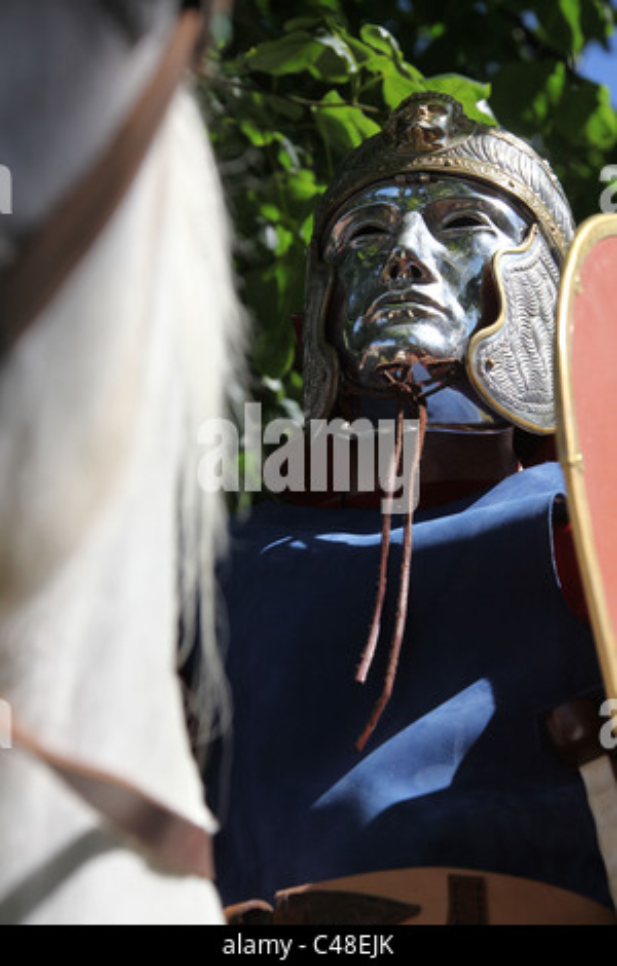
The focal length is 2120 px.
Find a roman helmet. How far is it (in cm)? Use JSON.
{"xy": [511, 274], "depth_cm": 174.2}
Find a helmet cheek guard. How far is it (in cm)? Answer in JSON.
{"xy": [521, 338], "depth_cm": 174.1}
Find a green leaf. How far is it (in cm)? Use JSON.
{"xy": [284, 54], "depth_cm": 198.8}
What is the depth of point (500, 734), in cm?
148.3
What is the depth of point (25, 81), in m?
0.946
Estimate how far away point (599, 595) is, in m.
1.336
